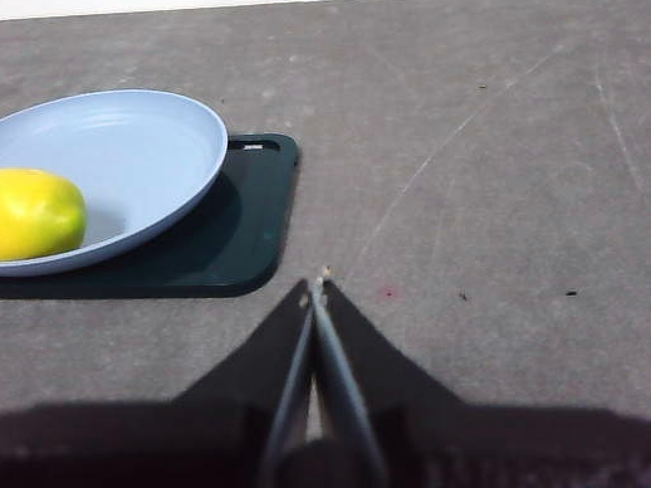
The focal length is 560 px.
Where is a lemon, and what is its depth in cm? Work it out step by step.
Position in the image: (11, 211)
Edge pixels: (13, 167), (22, 258)
Size in the image = √((22 − 13)² + (258 − 167)²) = 91 px
Physical size ≈ 5.0 cm
Depth = focal length × physical size ÷ size in the image = 560 × 5.0 ÷ 91 = 30.8 cm
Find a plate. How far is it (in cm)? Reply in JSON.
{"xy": [143, 151], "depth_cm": 40.4}
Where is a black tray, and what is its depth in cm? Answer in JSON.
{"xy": [221, 252], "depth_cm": 31.9}
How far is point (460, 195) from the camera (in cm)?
35.5
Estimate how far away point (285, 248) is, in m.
0.327
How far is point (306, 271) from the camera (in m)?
0.310
